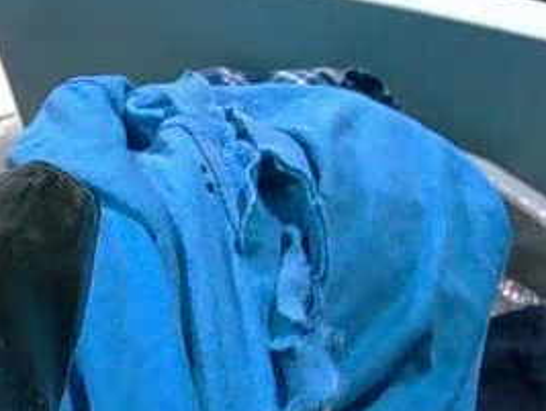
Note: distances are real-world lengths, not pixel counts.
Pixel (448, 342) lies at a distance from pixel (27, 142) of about 6 inches.
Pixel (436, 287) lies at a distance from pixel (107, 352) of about 5 inches.
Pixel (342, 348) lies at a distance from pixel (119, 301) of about 3 inches.
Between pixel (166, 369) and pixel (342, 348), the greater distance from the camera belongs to pixel (342, 348).
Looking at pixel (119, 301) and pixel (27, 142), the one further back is pixel (27, 142).
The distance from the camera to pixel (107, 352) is 8 inches.
